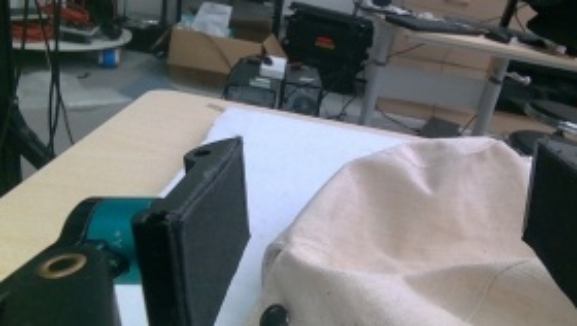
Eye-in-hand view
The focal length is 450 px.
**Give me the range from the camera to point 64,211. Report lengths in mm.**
about 293mm

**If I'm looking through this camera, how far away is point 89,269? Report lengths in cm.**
about 6.5cm

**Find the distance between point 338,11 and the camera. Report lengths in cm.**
about 302.6cm

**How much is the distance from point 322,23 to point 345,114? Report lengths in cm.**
about 67.6cm

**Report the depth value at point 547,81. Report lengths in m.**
about 2.597m

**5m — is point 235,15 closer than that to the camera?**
yep

